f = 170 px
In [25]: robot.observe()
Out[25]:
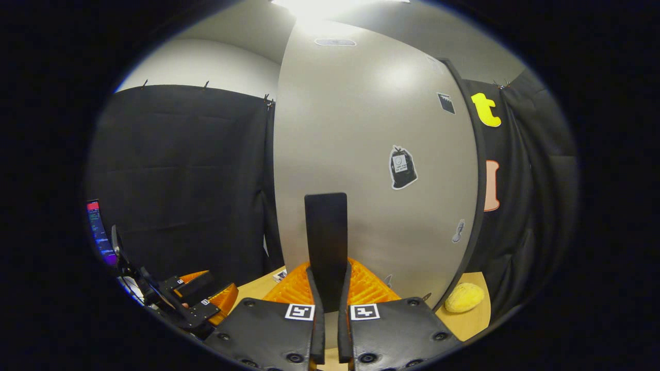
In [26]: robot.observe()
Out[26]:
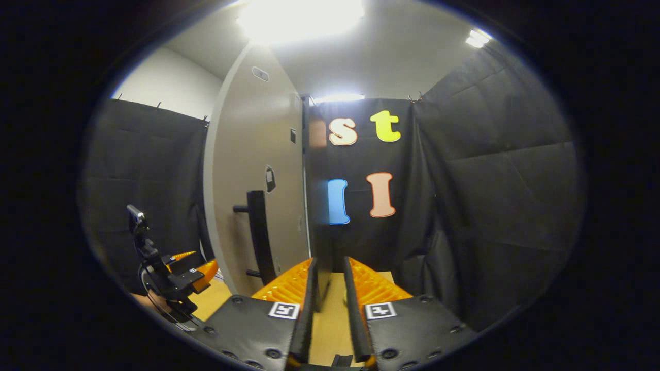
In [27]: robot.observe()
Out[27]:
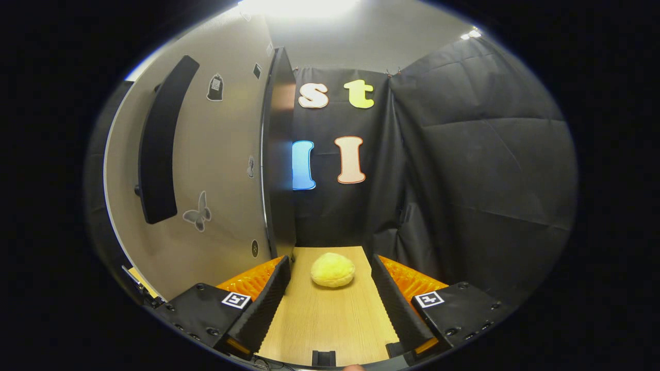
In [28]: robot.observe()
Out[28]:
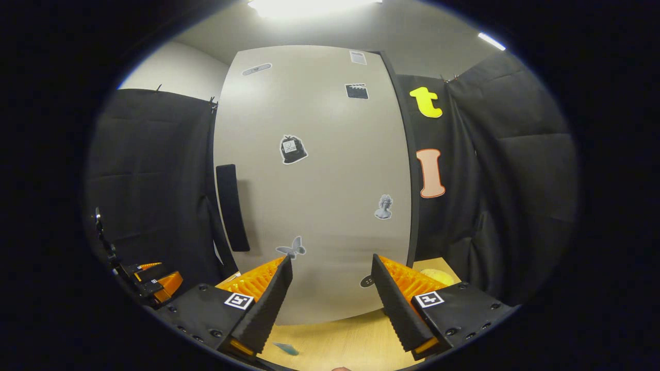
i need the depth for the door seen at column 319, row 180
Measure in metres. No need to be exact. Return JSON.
{"value_m": 0.24}

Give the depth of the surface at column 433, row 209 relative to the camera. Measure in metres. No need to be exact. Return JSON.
{"value_m": 0.77}

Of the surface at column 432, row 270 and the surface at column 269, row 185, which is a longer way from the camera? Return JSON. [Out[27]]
{"value": "surface at column 432, row 270"}

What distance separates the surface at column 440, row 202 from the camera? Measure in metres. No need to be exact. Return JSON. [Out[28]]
{"value_m": 0.75}

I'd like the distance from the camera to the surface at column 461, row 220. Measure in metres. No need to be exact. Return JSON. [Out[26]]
{"value_m": 0.56}

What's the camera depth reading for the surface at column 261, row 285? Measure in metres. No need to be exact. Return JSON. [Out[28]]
{"value_m": 0.09}

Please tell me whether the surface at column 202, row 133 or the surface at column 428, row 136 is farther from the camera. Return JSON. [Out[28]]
{"value": "surface at column 202, row 133"}

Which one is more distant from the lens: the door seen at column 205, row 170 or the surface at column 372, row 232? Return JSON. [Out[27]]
{"value": "surface at column 372, row 232"}

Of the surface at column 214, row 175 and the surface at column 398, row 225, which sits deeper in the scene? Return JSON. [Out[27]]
{"value": "surface at column 398, row 225"}

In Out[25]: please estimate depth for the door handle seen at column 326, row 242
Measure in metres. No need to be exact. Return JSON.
{"value_m": 0.11}

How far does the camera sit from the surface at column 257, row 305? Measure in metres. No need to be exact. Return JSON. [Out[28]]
{"value_m": 0.06}

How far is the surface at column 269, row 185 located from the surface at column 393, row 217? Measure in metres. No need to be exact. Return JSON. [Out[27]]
{"value_m": 0.74}

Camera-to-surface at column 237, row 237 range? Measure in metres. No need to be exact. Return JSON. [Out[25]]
{"value_m": 1.06}

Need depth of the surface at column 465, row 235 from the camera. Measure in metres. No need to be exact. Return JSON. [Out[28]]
{"value_m": 0.69}

